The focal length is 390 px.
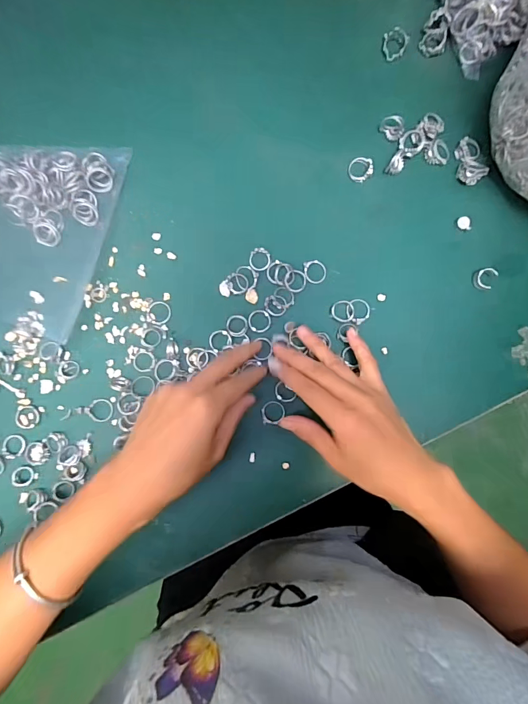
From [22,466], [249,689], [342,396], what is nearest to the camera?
[249,689]

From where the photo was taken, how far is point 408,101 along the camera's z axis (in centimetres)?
36.4

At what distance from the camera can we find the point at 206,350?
13.87 inches

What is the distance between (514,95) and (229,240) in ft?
0.91

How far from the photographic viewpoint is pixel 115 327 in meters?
0.36

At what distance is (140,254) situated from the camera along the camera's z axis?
1.181ft

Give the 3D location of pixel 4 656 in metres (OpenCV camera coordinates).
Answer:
(-0.171, 0.201, 0.256)

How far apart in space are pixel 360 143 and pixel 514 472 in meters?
1.10

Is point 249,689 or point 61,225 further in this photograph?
point 61,225

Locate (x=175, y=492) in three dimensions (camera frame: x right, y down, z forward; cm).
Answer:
(-6.1, 9.6, 26.5)

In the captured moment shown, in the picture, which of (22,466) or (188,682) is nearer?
(188,682)

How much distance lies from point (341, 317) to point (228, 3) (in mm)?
318

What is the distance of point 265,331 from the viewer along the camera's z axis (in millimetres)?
354

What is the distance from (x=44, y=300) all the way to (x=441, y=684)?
0.39 metres

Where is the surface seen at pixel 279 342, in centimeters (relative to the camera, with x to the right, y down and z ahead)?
(1.4, -0.8, 33.9)

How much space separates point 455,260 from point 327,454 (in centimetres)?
21.7

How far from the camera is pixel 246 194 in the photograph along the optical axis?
14.30 inches

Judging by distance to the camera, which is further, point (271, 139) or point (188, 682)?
point (271, 139)

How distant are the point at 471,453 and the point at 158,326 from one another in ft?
3.45

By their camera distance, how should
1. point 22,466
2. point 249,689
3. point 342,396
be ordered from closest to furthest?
point 249,689 < point 342,396 < point 22,466

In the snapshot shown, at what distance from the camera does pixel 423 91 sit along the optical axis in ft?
1.20

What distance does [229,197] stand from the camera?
1.191 feet

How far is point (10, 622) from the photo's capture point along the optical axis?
25.5 centimetres
